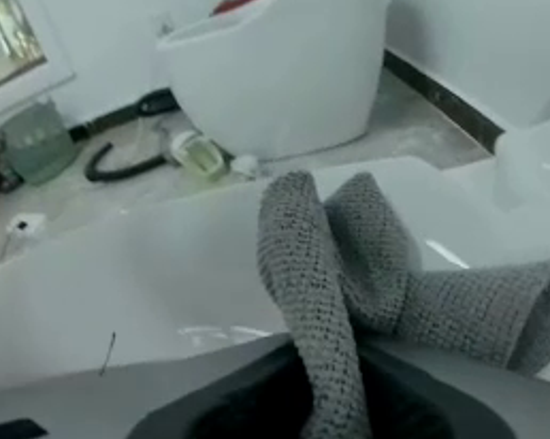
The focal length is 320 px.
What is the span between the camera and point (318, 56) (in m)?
0.74

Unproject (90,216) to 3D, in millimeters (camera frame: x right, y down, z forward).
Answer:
(-677, 2, 1149)

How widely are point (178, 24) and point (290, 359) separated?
69.14 inches

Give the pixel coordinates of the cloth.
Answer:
[476, 307]

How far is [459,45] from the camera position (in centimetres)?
73.4

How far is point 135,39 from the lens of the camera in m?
1.48

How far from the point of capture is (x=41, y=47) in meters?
1.44

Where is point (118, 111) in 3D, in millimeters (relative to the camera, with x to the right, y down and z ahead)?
(-889, -571, 1697)

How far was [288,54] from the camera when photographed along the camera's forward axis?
733 millimetres

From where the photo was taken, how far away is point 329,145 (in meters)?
0.99

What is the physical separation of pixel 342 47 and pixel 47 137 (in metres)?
1.54

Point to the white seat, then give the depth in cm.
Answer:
(122, 275), 17.8 cm

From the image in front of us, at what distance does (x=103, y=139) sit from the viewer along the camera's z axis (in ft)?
5.46

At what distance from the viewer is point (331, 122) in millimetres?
907

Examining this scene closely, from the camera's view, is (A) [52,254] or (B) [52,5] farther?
(B) [52,5]

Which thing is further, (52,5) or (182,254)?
(52,5)

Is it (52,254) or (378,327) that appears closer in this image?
(378,327)

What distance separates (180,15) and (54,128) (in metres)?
0.87

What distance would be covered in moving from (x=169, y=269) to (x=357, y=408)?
4.72 inches
